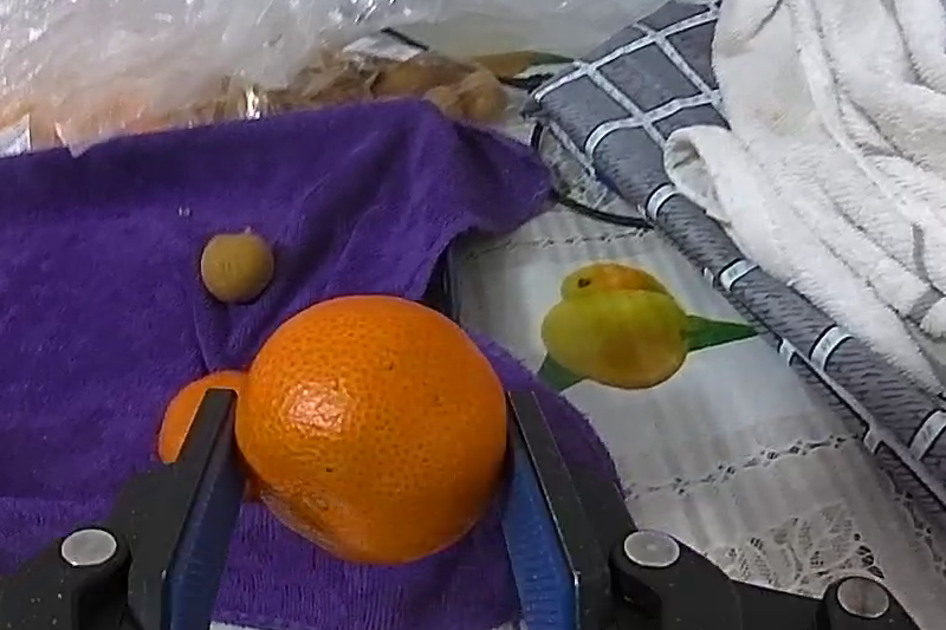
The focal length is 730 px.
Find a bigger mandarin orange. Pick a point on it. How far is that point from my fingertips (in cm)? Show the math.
Where the fingertips would meet: pixel (375, 425), depth: about 12.9 cm
Bigger mandarin orange: pixel (370, 410), depth: about 9.5 cm
Forward = object depth - fingertip depth = 9.5 - 12.9 = -3.4 cm
Right of the fingertips: about -0.1 cm
Down from the fingertips: about -1.2 cm
Distance = sqrt(forward^2 + right^2 + down^2) = sqrt((-3.4)^2 + (-0.1)^2 + (-1.2)^2) = 3.6 cm
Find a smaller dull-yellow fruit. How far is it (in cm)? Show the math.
Pixel: (239, 266)
Opposite edges: (200, 266), (273, 266)
Size in the image = 273 - 200 = 73 px
Physical size: about 2.8 cm
Depth = focal length * physical size / size in the image = 730 * 2.8 / 73 = 28.0 cm
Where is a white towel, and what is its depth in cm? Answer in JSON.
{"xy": [943, 202], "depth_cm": 16.8}
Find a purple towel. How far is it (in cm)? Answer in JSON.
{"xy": [36, 304], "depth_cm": 29.2}
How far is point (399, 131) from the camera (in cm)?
30.9
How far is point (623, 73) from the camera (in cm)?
30.2
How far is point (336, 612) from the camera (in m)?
0.160
